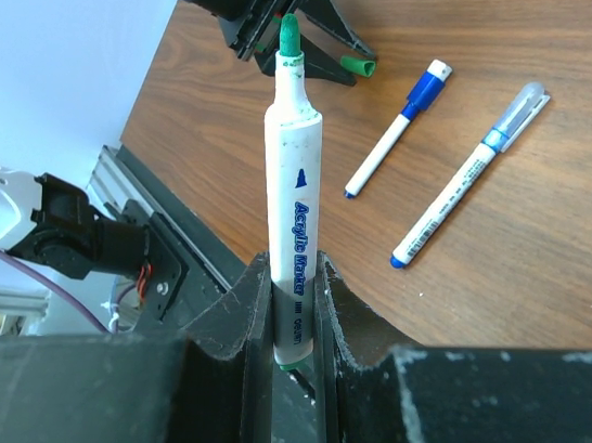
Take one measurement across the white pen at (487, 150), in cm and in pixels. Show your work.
Real size ~ 13.6 cm
Edges: (392, 266), (542, 86)
Size in pixels = sqrt((542 - 392)**2 + (266 - 86)**2) = 234 px
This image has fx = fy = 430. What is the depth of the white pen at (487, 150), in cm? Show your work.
Depth = focal length * real size / size in pixels = 430 * 13.6 / 234 = 25.0 cm
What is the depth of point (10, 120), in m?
0.632
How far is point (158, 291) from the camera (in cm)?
47.4
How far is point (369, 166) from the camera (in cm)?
30.9
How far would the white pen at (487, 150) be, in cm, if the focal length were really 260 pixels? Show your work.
Depth = focal length * real size / size in pixels = 260 * 13.6 / 234 = 15.1 cm
